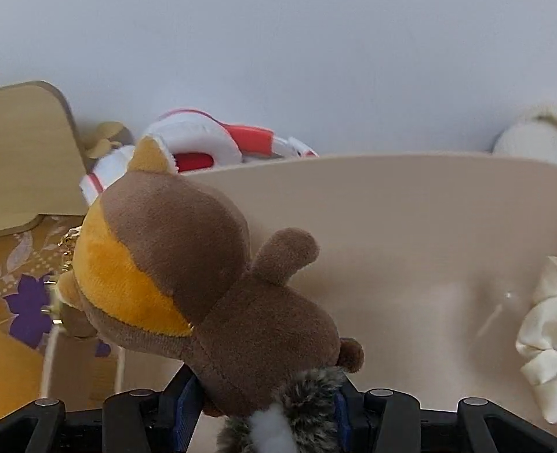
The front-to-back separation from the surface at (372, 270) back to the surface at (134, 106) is 0.089 meters.
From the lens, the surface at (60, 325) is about 0.152 meters away.
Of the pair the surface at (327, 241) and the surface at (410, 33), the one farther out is the surface at (410, 33).
